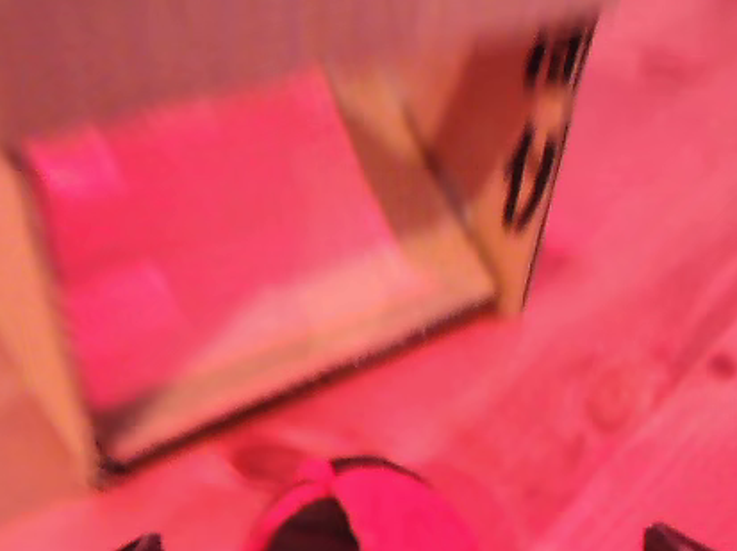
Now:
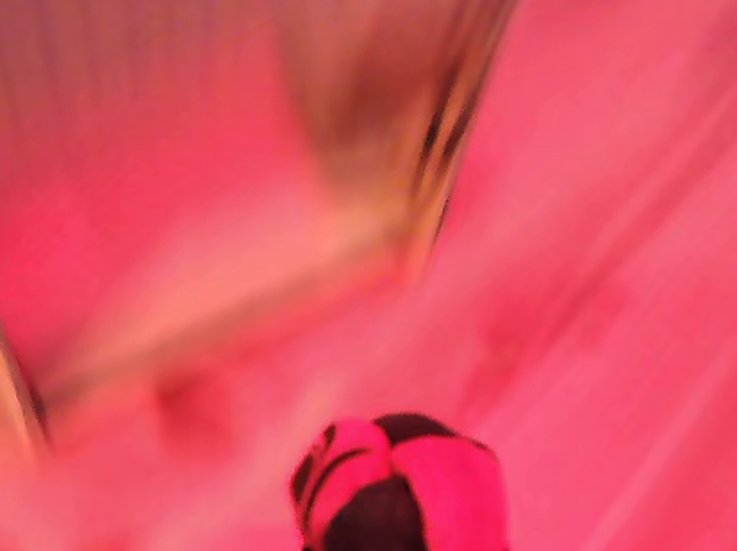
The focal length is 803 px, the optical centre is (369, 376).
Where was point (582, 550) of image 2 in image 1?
out of view
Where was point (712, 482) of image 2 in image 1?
out of view
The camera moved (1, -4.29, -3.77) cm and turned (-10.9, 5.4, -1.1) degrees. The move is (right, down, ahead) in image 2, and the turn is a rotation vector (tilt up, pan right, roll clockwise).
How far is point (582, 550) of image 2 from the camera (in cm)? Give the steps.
In image 1: out of view, so can't triangulate
Depth by eye ≈ 26.9 cm
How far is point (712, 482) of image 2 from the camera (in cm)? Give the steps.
In image 1: out of view, so can't triangulate
Depth by eye ≈ 29.0 cm
